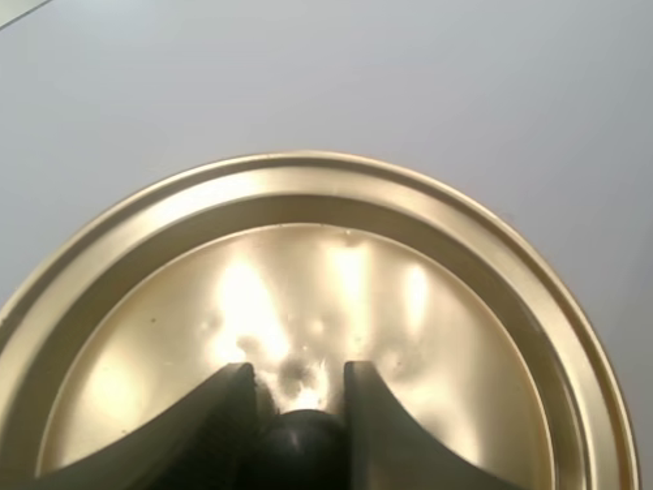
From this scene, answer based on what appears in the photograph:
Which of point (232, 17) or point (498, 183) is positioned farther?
point (498, 183)

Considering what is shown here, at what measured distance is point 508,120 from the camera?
1.374 ft

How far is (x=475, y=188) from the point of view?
41.8cm

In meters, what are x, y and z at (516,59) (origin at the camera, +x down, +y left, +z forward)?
(-0.153, -0.157, 0.414)

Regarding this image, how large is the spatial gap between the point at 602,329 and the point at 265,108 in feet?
1.215

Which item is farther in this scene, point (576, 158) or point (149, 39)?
point (576, 158)

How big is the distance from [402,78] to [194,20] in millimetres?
155

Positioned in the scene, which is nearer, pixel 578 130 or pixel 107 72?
pixel 107 72

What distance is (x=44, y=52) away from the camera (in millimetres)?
343

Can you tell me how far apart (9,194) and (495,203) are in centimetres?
36.2

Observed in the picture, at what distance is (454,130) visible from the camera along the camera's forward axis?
1.341 feet

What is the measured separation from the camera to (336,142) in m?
0.388

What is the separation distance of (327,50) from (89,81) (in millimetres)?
165

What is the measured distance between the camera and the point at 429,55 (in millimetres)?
397

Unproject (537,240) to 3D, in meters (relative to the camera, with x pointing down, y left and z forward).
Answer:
(-0.004, -0.187, 0.439)

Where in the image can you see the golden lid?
(326,269)

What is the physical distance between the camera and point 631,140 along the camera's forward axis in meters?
0.450

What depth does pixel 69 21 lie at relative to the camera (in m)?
0.345
